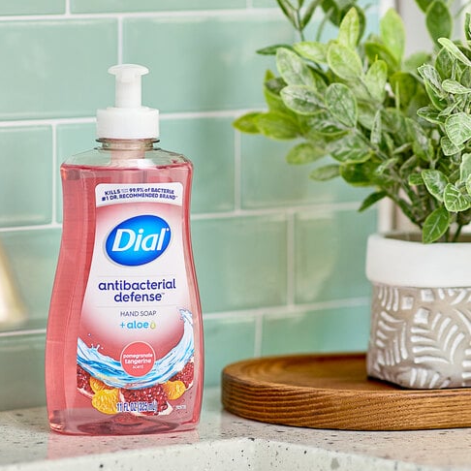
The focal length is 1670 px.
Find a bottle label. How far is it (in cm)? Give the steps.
Location: (137, 302)
Endpoints: (135, 413), (141, 184)
Span in the image = sqrt((141 - 135)**2 + (413 - 184)**2) = 229 px
Actual span ~ 11.9 cm
Distance = focal length * actual span / span in the image = 1670 * 11.9 / 229 = 86.8 cm
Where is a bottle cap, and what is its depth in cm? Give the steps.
Location: (128, 108)
Endpoints: (127, 138), (129, 64)
Span in the image = sqrt((129 - 127)**2 + (138 - 64)**2) = 74 px
Actual span ~ 3.8 cm
Distance = focal length * actual span / span in the image = 1670 * 3.8 / 74 = 85.8 cm
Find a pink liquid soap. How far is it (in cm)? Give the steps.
Location: (124, 289)
Endpoints: (121, 431), (127, 65)
Span in the image = sqrt((127 - 121)**2 + (431 - 65)**2) = 366 px
Actual span ~ 19.2 cm
Distance = focal length * actual span / span in the image = 1670 * 19.2 / 366 = 87.6 cm
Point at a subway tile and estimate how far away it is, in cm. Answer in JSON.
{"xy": [22, 70], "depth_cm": 92.5}
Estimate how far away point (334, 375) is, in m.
0.976
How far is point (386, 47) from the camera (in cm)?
93.6
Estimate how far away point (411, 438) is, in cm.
88.5
